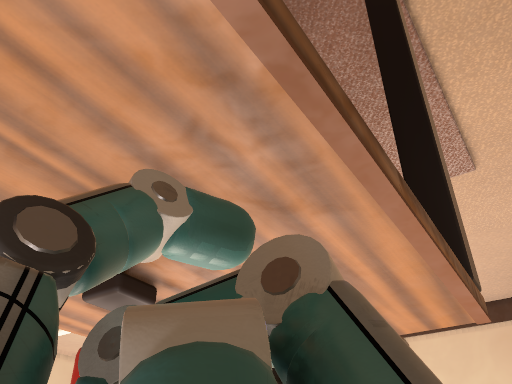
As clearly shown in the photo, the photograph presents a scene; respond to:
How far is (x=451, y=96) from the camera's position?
1.392 metres

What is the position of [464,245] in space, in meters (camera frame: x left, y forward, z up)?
(-0.280, 0.628, -0.072)

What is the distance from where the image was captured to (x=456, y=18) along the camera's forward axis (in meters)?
1.164

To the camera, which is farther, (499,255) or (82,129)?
(499,255)

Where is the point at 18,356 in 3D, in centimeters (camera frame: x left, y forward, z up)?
(3.1, 6.0, -2.1)

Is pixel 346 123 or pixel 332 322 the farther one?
pixel 346 123

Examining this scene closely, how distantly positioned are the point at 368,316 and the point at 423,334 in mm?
3253

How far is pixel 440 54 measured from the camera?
49.56 inches

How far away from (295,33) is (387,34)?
0.706 meters

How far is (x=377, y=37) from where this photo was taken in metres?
0.895

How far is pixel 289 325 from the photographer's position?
0.071 metres

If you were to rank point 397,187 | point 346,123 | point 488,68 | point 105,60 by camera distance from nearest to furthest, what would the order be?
point 105,60 → point 346,123 → point 397,187 → point 488,68

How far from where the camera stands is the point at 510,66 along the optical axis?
1.296 meters

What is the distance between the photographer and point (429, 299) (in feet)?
1.791

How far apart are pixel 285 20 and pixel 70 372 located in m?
4.233

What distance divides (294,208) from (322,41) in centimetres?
92.8

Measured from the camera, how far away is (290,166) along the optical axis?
0.323 meters

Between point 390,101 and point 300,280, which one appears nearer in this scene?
point 300,280

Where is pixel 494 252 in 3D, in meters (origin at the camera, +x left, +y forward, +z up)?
(-1.169, 2.296, -0.296)

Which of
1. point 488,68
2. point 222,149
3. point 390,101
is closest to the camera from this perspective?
point 222,149

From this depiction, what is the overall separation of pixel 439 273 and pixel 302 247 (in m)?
0.447

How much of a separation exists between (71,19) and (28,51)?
0.034 metres

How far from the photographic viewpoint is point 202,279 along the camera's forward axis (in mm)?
490
